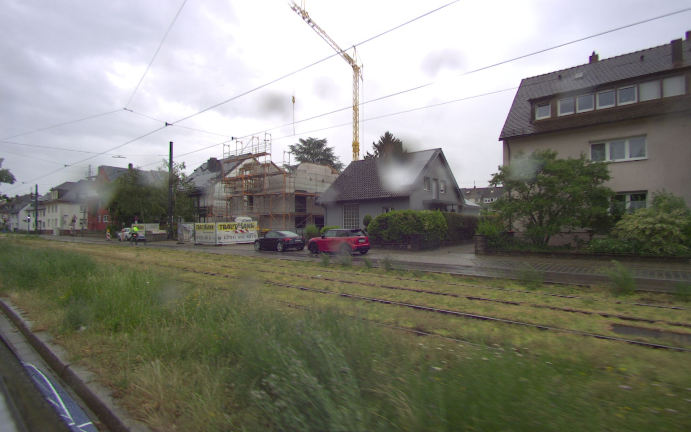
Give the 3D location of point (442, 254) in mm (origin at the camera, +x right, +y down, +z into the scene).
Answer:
(5420, 2047, 19048)

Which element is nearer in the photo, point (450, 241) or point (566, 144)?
point (566, 144)

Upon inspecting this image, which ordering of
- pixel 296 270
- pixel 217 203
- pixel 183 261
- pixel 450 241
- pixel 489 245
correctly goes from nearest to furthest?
pixel 296 270 → pixel 183 261 → pixel 489 245 → pixel 450 241 → pixel 217 203

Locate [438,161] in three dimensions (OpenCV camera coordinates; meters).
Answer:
(8.57, -4.45, 31.16)

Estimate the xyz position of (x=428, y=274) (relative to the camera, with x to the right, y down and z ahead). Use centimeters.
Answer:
(263, 175, 1075)

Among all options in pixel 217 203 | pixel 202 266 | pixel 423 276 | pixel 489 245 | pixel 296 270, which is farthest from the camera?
pixel 217 203

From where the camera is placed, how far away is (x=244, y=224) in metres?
30.4

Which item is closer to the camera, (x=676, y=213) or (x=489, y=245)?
(x=676, y=213)

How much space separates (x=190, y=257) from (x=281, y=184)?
1974 cm

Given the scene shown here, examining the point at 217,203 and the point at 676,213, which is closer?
the point at 676,213

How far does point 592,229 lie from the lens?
19.4 metres

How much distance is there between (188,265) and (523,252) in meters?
15.3

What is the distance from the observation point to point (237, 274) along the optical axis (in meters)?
11.6

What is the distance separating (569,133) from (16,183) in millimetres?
34339

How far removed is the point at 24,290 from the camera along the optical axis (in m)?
7.40

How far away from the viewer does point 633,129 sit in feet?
60.7

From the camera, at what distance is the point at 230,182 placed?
4204 centimetres

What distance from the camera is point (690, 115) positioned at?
1710 cm

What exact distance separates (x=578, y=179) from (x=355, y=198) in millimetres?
16186

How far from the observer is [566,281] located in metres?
8.54

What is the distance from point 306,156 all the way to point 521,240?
59174mm

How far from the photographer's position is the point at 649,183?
18027mm

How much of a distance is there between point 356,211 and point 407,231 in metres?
9.26
